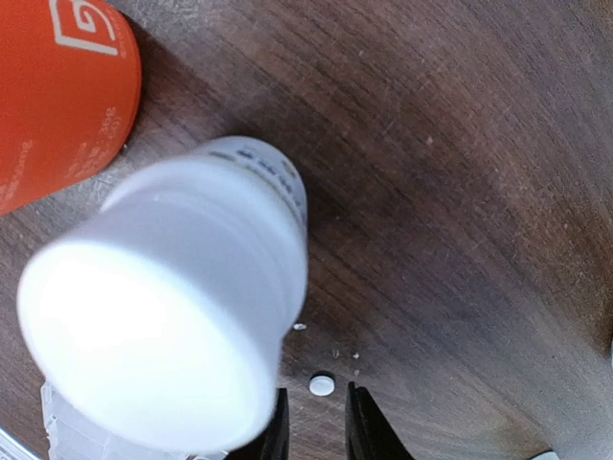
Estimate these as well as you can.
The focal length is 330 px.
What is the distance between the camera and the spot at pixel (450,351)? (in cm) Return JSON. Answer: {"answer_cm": 9.9}
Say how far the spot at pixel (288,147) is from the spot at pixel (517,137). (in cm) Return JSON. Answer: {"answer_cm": 6.2}
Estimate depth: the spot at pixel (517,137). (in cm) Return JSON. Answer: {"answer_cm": 7.4}
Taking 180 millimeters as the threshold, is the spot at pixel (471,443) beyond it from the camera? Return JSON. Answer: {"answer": false}
